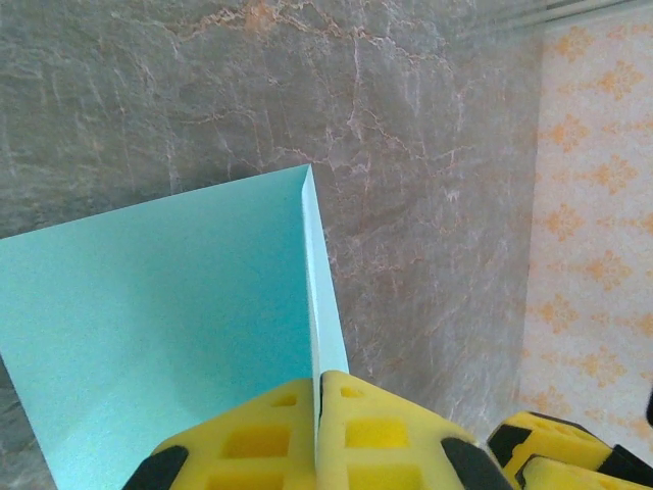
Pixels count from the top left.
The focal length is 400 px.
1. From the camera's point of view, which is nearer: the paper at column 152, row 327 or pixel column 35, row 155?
That's pixel column 35, row 155.
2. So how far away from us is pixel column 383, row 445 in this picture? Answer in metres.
About 0.07 metres from the camera.
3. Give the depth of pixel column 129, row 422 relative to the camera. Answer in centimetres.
The depth is 10 centimetres.
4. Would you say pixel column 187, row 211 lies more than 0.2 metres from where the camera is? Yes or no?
No.
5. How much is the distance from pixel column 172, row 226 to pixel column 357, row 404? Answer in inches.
They're about 3 inches apart.
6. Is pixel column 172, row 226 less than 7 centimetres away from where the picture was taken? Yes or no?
No.
